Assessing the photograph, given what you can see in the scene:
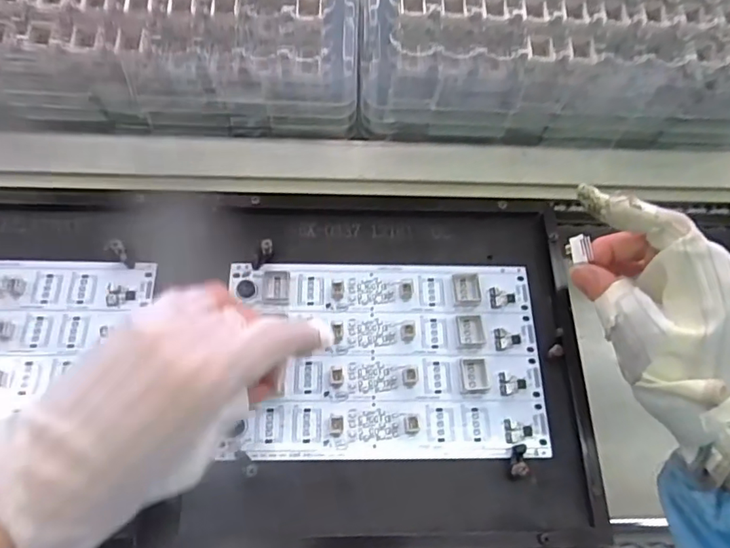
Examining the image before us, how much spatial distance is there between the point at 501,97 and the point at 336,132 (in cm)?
12.6

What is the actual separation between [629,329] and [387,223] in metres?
0.177

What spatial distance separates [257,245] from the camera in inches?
14.65

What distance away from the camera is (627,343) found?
28.7 centimetres

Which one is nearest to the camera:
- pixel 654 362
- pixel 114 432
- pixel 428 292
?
pixel 114 432

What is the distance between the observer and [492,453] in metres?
0.328

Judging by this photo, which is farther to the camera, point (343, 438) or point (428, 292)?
point (428, 292)

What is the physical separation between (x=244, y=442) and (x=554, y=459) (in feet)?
0.636

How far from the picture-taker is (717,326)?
10.25 inches

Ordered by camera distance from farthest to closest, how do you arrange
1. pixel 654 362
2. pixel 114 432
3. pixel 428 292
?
pixel 428 292, pixel 654 362, pixel 114 432

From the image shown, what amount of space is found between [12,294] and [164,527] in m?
0.187

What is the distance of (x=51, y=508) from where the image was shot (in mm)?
195

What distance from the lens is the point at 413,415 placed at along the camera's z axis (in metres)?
0.334

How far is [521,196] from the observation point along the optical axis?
38.6cm

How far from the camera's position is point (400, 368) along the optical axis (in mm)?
345

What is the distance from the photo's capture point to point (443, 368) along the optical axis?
0.348 meters

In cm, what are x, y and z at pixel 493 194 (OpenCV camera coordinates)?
(9.5, -5.9, 39.0)

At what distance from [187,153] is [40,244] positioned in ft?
0.395

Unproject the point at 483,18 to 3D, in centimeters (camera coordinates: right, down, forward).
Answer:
(8.6, -18.6, 38.2)

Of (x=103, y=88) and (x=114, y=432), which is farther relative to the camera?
(x=103, y=88)

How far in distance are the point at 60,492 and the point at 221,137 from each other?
0.902 ft

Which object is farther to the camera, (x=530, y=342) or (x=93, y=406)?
(x=530, y=342)

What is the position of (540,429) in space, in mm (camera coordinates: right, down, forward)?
(113, 100, 337)
